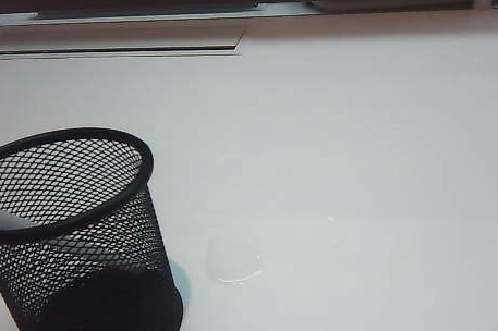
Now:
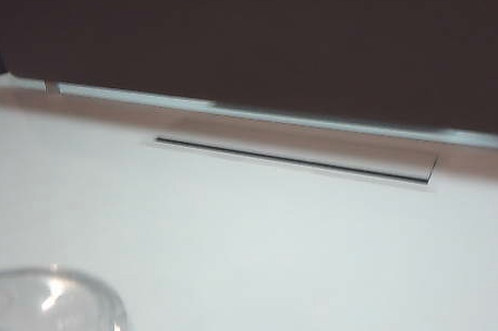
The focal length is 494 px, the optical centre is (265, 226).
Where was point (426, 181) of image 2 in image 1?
[234, 47]
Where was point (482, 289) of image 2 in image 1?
[264, 115]
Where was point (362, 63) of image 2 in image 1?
out of view
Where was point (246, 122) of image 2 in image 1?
[68, 26]
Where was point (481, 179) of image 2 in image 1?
[279, 39]
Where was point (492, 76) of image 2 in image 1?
out of view
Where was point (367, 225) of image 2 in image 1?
[176, 89]
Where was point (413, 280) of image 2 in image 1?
[209, 119]
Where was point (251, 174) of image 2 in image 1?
[70, 67]
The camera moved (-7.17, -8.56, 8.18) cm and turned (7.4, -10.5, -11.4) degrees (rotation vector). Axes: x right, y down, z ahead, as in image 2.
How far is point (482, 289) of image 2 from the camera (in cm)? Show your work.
Match in image 1: (264, 115)
Lens distortion: small
Without the rotation = (264, 115) rotated by (-7.4, 10.5, 11.4) degrees = (370, 190)
Shift in x = 370 - 482 = -112 px
Pixels from centre = 370 - 265 = 105 px
Depth = (focal length × move right - pixels from centre × move ahead) / shift = (494 × (-7.17) - 105 × 8.18) / (-112) = (-3541.98 - 858.9) / (-112) = -4400.88 / (-112) = 39.3 cm
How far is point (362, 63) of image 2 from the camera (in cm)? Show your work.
Match in image 1: out of view, so can't triangulate
Depth ≈ 66.2 cm
